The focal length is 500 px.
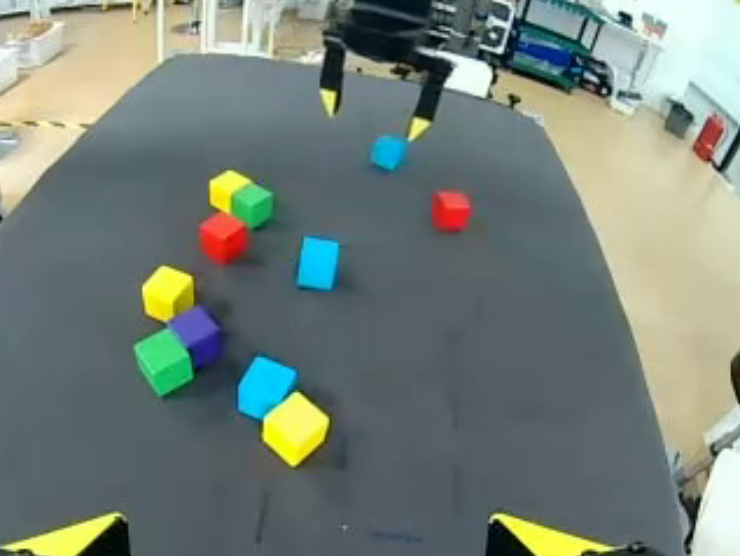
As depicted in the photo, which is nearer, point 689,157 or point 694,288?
point 694,288

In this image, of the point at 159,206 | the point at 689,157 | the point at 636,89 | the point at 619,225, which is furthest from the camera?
the point at 636,89

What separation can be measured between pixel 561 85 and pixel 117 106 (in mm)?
3923

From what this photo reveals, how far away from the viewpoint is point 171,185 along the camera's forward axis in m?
0.499

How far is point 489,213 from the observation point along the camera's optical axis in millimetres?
573

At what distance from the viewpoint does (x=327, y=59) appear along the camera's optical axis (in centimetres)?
48.1

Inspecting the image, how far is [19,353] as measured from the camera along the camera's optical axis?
1.032 ft

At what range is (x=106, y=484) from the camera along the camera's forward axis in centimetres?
26.3

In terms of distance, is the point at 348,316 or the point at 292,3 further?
the point at 292,3

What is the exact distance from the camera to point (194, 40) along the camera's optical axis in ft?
10.003

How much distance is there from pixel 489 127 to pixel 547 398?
51.3 centimetres

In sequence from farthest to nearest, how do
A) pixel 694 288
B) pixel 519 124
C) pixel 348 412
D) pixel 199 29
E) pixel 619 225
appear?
pixel 199 29 > pixel 619 225 > pixel 694 288 > pixel 519 124 > pixel 348 412

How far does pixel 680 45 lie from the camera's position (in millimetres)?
3760

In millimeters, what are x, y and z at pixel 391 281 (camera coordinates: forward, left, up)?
(453, -19, -3)

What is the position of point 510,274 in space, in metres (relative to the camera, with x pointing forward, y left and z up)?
(0.499, -0.145, 0.006)

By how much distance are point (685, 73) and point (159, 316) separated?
17.592 ft

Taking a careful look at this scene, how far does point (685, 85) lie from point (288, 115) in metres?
5.071

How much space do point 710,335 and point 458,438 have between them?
6.861 ft

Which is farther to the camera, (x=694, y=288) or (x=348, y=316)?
(x=694, y=288)

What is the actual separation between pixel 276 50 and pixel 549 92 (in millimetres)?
2071

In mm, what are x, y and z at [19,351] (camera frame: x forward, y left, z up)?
(316, 275, -49)

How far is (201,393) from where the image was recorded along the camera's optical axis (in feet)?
1.082

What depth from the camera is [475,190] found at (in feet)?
1.992
